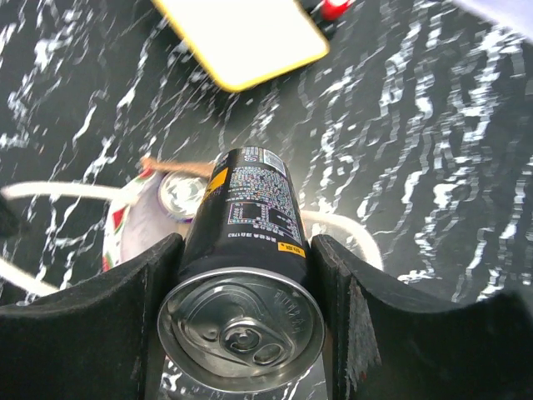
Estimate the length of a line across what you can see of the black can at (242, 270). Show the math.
True size ≈ 4.6 cm
Edges: (179, 283), (307, 258)
Apparent size = sqrt((307 - 179)^2 + (283 - 258)^2) = 130 px
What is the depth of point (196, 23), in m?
0.335
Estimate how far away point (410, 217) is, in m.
0.490
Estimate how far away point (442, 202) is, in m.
0.497
